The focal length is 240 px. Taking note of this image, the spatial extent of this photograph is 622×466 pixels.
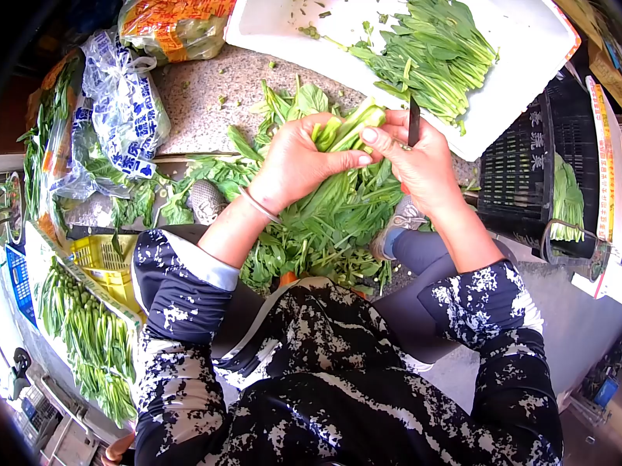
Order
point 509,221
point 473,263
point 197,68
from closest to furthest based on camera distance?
point 473,263, point 509,221, point 197,68

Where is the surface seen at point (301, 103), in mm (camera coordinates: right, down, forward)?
(-28, -295, 489)

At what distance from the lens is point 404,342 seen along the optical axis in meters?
0.359

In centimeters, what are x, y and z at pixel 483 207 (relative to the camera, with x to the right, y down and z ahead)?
(48.6, -7.9, 55.1)

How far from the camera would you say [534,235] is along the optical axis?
1.155ft

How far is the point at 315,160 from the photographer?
0.728 feet

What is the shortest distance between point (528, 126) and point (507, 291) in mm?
458

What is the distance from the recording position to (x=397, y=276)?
839 mm

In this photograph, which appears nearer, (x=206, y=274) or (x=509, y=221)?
(x=206, y=274)

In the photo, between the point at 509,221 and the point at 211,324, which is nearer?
the point at 211,324

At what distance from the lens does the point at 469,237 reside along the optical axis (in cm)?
20.6

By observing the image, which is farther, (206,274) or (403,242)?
(403,242)

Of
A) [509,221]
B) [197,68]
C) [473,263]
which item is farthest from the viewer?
[197,68]

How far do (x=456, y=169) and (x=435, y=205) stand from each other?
491 mm

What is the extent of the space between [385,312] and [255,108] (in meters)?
0.541

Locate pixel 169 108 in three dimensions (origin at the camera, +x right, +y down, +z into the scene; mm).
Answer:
(-390, -337, 499)

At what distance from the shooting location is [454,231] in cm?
21.0

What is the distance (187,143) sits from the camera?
523 millimetres

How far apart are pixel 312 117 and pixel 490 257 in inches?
9.45

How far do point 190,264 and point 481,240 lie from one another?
30.2 centimetres

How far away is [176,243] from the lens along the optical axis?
0.230 metres

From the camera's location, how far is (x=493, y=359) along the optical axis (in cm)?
18.2

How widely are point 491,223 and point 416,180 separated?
1.670 feet
